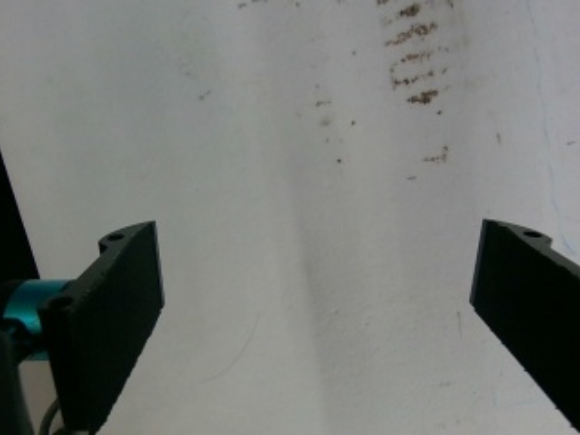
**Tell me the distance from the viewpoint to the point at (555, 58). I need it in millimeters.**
215 millimetres.

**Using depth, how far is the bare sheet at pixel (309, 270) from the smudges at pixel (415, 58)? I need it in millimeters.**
131 millimetres.

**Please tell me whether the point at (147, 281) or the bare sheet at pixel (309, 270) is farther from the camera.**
The bare sheet at pixel (309, 270).

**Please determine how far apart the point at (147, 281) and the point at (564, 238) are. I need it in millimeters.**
234 millimetres.

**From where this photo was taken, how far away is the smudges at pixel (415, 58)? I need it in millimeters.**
214 millimetres.

